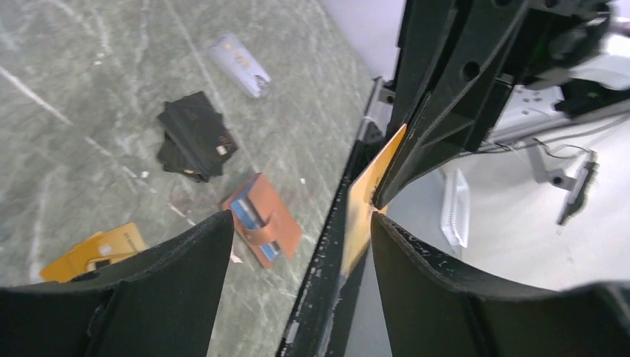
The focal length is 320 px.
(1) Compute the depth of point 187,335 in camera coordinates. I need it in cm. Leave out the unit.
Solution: 10
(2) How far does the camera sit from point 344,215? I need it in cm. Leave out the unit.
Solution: 58
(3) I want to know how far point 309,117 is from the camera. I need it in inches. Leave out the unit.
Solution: 23
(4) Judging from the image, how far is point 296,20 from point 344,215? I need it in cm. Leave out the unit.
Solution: 39
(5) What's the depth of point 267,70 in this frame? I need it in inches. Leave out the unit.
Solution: 21
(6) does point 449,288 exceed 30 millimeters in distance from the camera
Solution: Yep.
